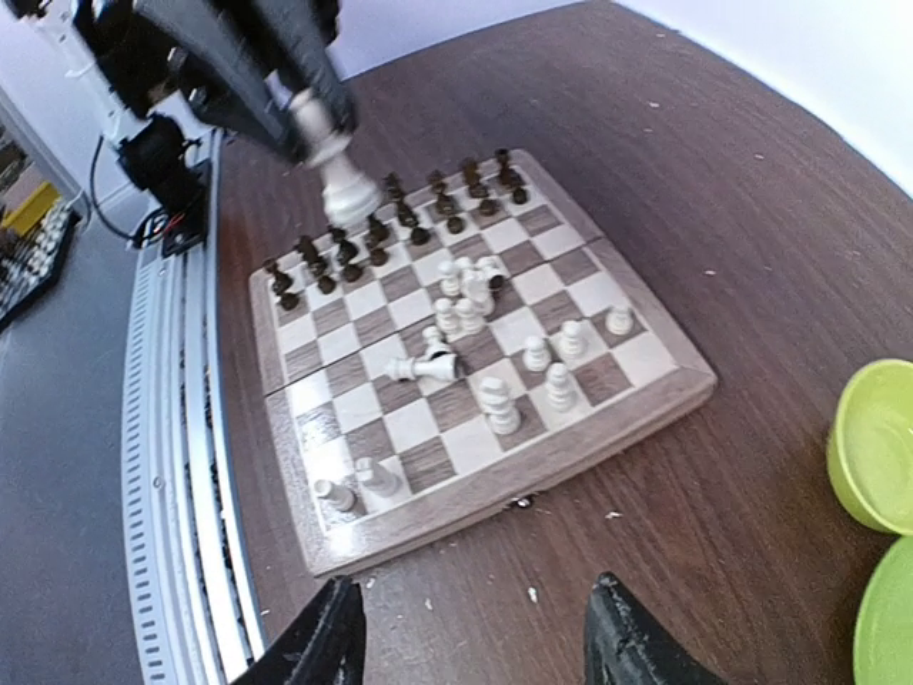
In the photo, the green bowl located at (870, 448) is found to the right of the gripper.
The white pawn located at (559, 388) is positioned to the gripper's right.
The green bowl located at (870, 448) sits two hundred thirty-nine millimetres from the camera.
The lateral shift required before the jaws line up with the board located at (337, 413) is ninety millimetres left.
